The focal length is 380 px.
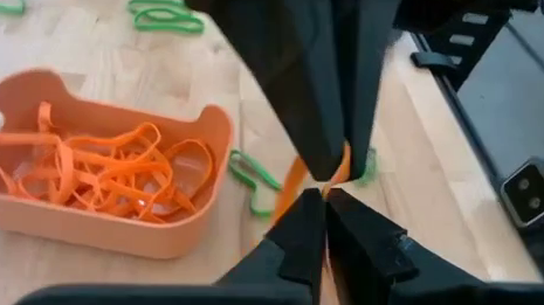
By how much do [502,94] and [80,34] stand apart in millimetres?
2121

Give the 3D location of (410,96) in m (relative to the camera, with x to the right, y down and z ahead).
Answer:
(0.152, -0.062, 0.411)

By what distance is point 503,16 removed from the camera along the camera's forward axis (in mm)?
624

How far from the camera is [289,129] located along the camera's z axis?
0.386 feet

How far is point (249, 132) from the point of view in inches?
13.23

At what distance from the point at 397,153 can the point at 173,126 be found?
0.201 metres

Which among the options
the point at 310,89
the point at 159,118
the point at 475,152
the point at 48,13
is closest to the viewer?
the point at 310,89

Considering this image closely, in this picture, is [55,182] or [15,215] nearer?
[15,215]

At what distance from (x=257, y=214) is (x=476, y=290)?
0.250 m

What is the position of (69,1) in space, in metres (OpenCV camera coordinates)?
(-0.224, -0.167, 0.423)

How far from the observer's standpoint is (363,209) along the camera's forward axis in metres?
0.088

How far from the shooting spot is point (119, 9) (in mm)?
429

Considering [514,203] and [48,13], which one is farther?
[48,13]

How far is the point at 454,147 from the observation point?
36.6cm

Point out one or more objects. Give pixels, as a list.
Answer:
- orange rubber band (289, 199)

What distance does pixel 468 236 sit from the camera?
11.77 inches

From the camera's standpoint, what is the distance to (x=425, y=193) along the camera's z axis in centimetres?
32.2

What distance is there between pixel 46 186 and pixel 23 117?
2.16 inches
